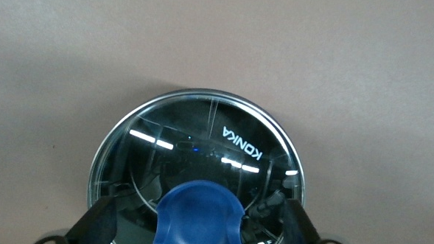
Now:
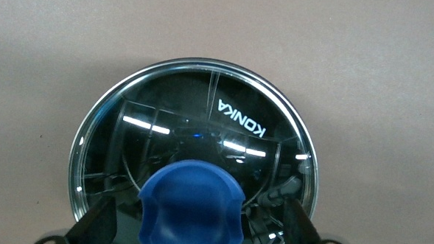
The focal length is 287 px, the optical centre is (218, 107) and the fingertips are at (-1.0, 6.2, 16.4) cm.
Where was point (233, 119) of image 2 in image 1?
[235, 144]
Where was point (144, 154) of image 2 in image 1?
[148, 164]
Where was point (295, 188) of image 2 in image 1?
[280, 200]
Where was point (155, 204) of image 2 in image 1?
[168, 216]
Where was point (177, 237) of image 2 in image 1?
out of view
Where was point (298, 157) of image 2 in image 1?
[287, 173]
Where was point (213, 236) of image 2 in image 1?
out of view
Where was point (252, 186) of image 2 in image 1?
[246, 198]
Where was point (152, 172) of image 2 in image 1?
[164, 187]
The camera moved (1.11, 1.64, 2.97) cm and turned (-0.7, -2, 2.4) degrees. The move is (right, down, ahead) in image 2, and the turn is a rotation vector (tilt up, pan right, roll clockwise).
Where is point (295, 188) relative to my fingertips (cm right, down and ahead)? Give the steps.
Match in image 1: (280, 200)
Lens distortion: small
With the camera's turn undone = (280, 200) rotated by (0.7, 2, -2.4) degrees = (294, 194)
Shift in y = 194 - 188 = 6 px, too small to triangulate
Depth ≈ 19.4 cm
Right of the camera = (x - centre x) * depth / focal length = (295 - 218) * 19.4 / 287 = 5.2 cm
Down from the camera = (y - centre y) * depth / focal length = (188 - 107) * 19.4 / 287 = 5.5 cm
From the fingertips = (right, down, depth) - fingertips = (5.2, 5.5, 19.4) - (-1.0, 6.2, 16.4) = (6.2, -0.7, 3.0) cm
Is that point where the fingertips would close? no
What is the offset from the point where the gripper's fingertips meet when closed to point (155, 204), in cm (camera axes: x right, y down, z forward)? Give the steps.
Match in image 1: (168, 216)
Lens distortion: small
With the camera's turn undone = (168, 216) rotated by (0.7, 2, -2.4) degrees = (183, 213)
Shift in x = 183 - 155 = 28 px
Pixels from centre = 183 - 218 = -35 px
Depth = (focal length * move right - pixels from centre * move ahead) / shift = (287 * 1.11 - (-35) * 2.97) / 28 = (318.57 - (-103.95)) / 28 = 422.52 / 28 = 15.1 cm
Right of the camera = (x - centre x) * depth / focal length = (155 - 218) * 15.1 / 287 = -3.3 cm
Down from the camera = (y - centre y) * depth / focal length = (204 - 107) * 15.1 / 287 = 5.1 cm
From the fingertips = (right, down, depth) - fingertips = (-3.3, 5.1, 15.1) - (-1.0, 6.2, 16.4) = (-2.3, -1.1, -1.3) cm
Is that point where the fingertips would close? maybe
